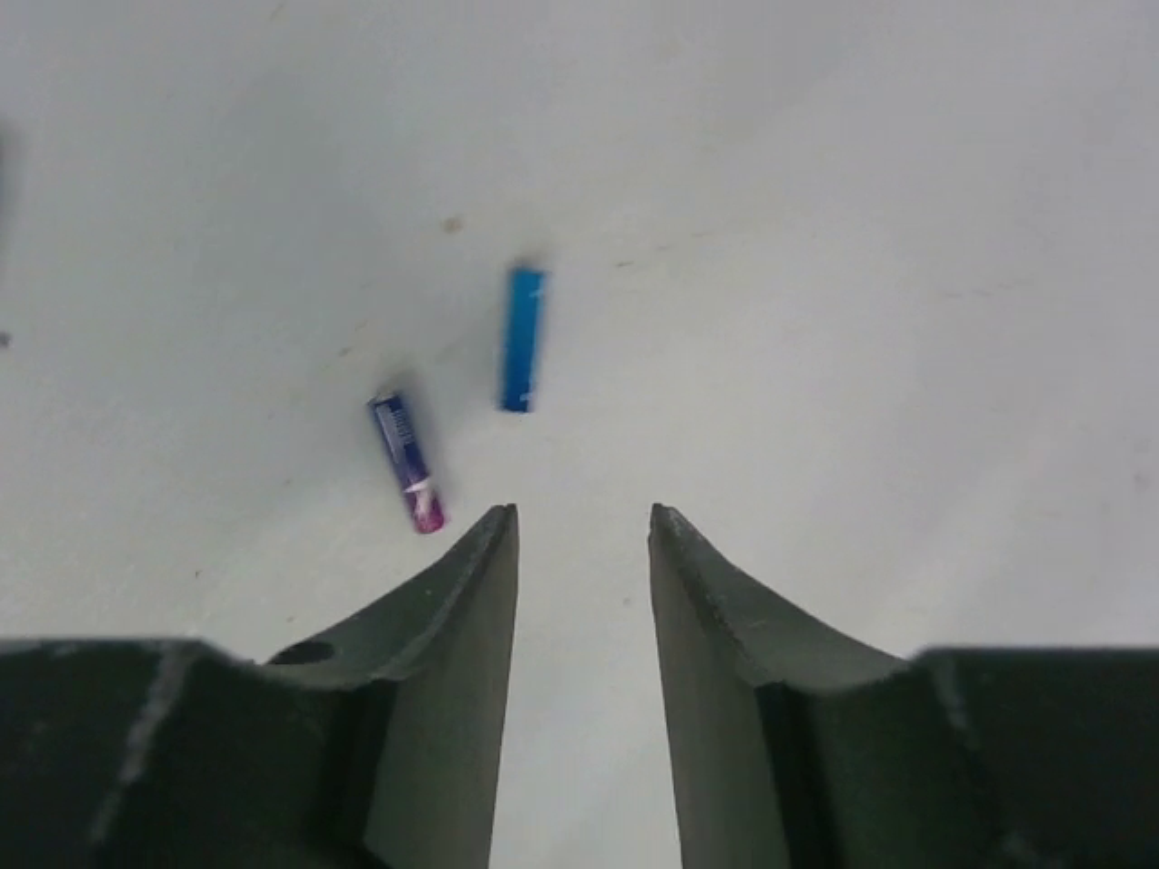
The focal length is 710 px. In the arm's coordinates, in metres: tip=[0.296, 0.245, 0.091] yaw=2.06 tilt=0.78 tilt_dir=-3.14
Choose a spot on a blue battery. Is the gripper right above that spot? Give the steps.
Blue battery: at (526, 303)
Spot straight below the gripper: (474, 441)
Error right in the picture ≈ 0.015 m
Error up in the picture ≈ 0.043 m
Picture right, in the arm's axes = (cos(yaw), sin(yaw)) = (cos(2.06), sin(2.06)) = (-0.470, 0.883)
Picture up, in the arm's axes = (-sin(yaw), cos(yaw)) = (-0.883, -0.470)
Move = error right × picture right + error up × picture up = 0.015 × (-0.470, 0.883) + 0.043 × (-0.883, -0.470) = (-0.045, -0.007) m
Goal = tip + move = (0.296, 0.245) + (-0.045, -0.007) = (0.251, 0.238) m
Length of the move = √((-0.045)² + (-0.007)²) = 0.046 m
Lined up (within 0.02 m)? 0.046 ≥ 0.02, so no
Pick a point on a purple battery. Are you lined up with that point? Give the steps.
Purple battery: at (388, 408)
Spot straight below the gripper: (474, 441)
Error right in the picture ≈ -0.026 m
Error up in the picture ≈ 0.013 m
Picture right, in the arm's axes = (cos(yaw), sin(yaw)) = (cos(2.06), sin(2.06)) = (-0.470, 0.883)
Picture up, in the arm's axes = (-sin(yaw), cos(yaw)) = (-0.883, -0.470)
Move = error right × picture right + error up × picture up = -0.026 × (-0.470, 0.883) + 0.013 × (-0.883, -0.470) = (0.001, -0.029) m
Goal = tip + move = (0.296, 0.245) + (0.001, -0.029) = (0.297, 0.216) m
Length of the move = √(0.001² + (-0.029)²) = 0.029 m
Lined up (within 0.02 m)? 0.029 ≥ 0.02, so no
